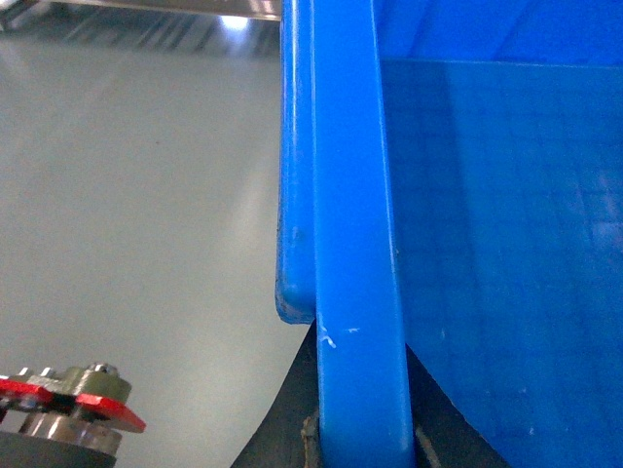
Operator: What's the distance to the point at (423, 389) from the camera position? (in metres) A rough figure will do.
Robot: 0.07 m.
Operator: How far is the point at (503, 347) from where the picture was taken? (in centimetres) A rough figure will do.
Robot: 23 cm.
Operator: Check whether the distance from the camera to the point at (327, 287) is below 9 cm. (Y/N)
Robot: Y.
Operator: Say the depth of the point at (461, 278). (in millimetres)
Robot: 241 mm.
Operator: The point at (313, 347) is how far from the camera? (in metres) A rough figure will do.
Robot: 0.08 m.
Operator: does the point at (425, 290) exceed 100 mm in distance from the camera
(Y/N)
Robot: Y.
